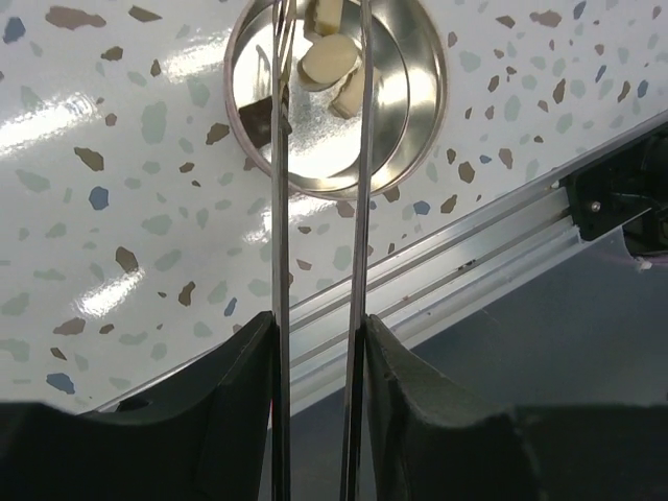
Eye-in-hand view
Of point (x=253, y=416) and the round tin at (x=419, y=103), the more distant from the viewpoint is the round tin at (x=419, y=103).
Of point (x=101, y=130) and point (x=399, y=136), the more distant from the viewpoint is point (x=399, y=136).
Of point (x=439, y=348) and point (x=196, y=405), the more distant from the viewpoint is point (x=439, y=348).
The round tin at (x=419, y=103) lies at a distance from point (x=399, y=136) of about 1.2 inches.
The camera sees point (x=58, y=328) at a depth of 11.1 inches.
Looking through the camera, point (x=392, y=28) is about 10.8 inches away.
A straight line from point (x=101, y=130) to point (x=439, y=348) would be 12.5 inches long.
